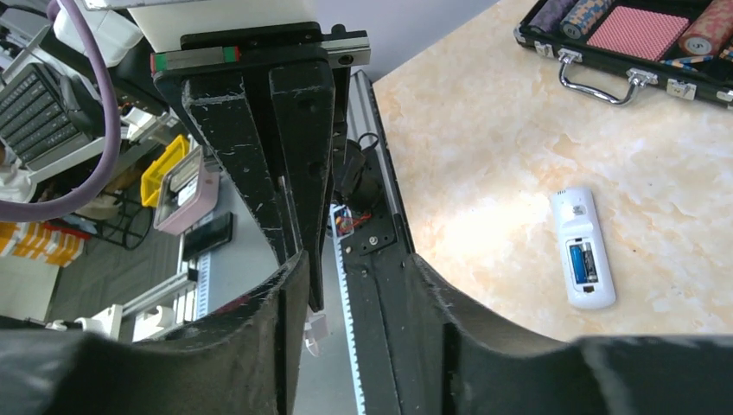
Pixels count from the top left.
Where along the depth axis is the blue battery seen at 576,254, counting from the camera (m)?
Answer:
about 0.421 metres
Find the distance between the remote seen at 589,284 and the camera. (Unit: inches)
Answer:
about 15.9 inches
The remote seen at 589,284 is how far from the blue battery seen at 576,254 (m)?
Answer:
about 0.036 metres
